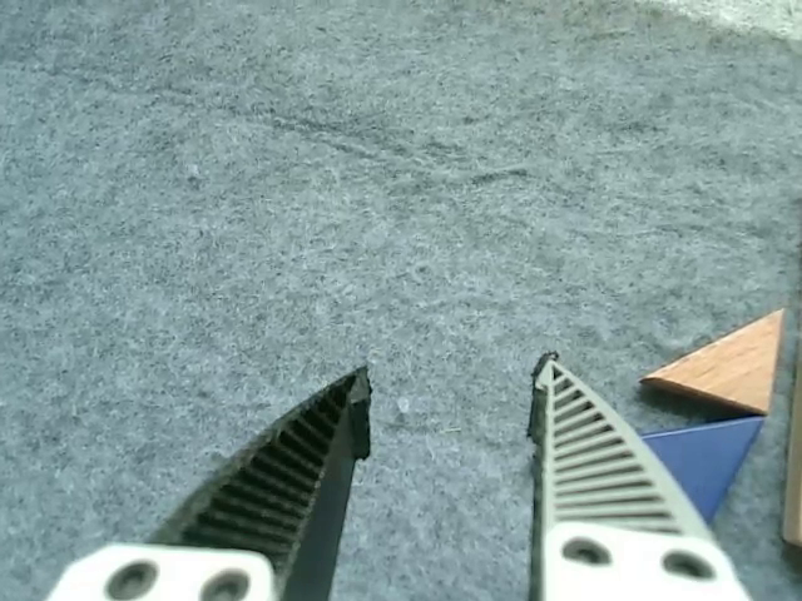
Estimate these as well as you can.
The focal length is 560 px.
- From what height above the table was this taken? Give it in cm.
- Approx. 18.0 centimetres.
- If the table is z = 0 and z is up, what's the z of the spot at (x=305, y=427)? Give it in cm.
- Approx. 7.3 centimetres.
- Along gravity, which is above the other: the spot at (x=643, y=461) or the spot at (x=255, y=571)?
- The spot at (x=255, y=571).
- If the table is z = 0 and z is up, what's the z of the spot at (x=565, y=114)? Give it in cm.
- Approx. 0.0 centimetres.
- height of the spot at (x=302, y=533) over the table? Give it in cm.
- Approx. 9.0 centimetres.
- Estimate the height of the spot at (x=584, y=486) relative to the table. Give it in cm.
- Approx. 8.3 centimetres.
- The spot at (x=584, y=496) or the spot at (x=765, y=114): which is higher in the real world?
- The spot at (x=584, y=496).
